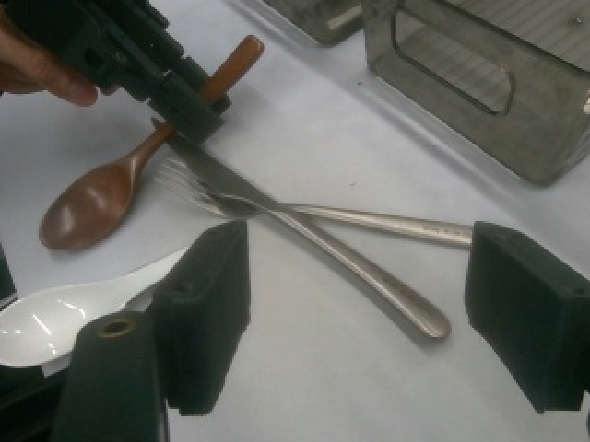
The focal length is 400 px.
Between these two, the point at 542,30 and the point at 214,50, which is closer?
the point at 542,30

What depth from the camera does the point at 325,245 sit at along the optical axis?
0.21m

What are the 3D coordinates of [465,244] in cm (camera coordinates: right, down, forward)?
(8.8, 1.2, 20.1)

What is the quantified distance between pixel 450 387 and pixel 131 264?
0.18 metres

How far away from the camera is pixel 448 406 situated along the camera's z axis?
16.7 cm

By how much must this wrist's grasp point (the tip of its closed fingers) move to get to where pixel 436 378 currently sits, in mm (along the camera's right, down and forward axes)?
(46, 64, 63)

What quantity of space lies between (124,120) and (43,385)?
0.615 ft

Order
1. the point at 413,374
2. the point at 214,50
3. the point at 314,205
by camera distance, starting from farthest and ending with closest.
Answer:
the point at 214,50, the point at 314,205, the point at 413,374

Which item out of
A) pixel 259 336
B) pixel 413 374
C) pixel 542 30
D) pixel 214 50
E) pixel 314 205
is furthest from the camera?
pixel 214 50

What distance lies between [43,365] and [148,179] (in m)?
0.12

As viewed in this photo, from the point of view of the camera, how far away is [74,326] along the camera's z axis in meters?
0.21

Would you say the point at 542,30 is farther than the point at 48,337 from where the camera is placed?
Yes

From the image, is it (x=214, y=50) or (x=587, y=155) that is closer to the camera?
(x=587, y=155)

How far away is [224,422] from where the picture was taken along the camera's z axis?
186mm

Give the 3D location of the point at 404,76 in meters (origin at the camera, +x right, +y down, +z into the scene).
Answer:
(0.069, -0.091, 0.248)

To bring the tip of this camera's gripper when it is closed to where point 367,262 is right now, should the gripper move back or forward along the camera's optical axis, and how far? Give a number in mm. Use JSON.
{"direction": "forward", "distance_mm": 93}

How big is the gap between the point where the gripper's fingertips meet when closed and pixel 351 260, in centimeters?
9.5

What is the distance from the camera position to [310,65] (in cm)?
29.9

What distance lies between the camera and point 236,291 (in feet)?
0.29

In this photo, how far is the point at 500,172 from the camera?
21.9 cm

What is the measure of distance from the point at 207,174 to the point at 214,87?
0.06 meters

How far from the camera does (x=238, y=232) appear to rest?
0.09 meters

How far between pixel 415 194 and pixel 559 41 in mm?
155

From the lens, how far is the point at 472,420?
0.16 m

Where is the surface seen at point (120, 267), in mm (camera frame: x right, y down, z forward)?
(-102, 28, 243)

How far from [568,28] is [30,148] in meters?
0.40

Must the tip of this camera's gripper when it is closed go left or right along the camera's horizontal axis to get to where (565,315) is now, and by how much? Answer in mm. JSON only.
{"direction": "right", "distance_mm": 29}
